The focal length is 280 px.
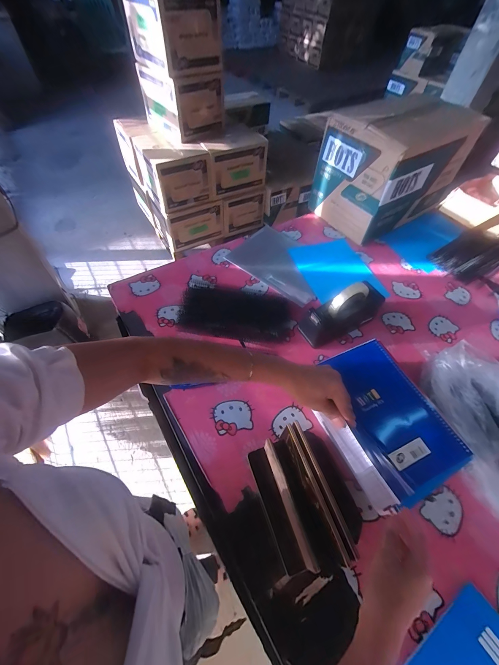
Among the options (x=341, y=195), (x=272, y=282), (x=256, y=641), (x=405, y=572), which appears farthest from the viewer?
(x=256, y=641)

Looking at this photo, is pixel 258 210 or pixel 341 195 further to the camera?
pixel 258 210

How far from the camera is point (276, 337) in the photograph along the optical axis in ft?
2.40

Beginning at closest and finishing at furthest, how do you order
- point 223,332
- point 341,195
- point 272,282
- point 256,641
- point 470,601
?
point 470,601 < point 223,332 < point 272,282 < point 341,195 < point 256,641

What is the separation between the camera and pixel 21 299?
1505mm

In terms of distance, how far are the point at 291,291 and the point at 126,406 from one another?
3.913 feet

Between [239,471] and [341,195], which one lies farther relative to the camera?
[341,195]

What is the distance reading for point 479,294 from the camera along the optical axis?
0.85m

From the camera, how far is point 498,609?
0.44 meters

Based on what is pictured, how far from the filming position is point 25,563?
0.18 meters

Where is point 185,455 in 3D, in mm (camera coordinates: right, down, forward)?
(-127, 248, 558)

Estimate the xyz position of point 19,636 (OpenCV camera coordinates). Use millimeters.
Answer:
(-133, 176, 161)

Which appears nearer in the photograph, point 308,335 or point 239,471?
point 239,471

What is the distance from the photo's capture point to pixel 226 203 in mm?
2062

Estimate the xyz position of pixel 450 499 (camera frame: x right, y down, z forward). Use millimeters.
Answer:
(381, 317, 528)

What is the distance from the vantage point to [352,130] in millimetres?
835

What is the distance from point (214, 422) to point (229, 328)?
24.6 centimetres

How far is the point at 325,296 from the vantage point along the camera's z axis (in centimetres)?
81.8

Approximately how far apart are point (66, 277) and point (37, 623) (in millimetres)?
2417

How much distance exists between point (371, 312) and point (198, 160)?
161.3 cm

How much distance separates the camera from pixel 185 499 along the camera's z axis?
1285 mm

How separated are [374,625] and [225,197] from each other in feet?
7.23

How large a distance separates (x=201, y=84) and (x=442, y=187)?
1560 mm
